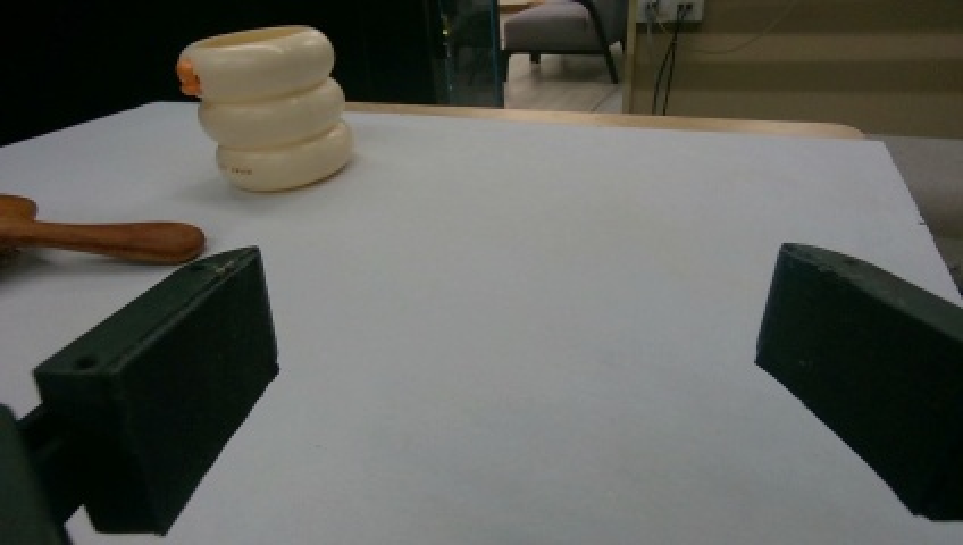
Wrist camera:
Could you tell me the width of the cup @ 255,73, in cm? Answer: 10.0 cm
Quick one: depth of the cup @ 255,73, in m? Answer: 0.313 m
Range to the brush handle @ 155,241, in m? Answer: 0.279 m
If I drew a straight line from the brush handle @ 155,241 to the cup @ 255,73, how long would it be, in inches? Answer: 4.8 in
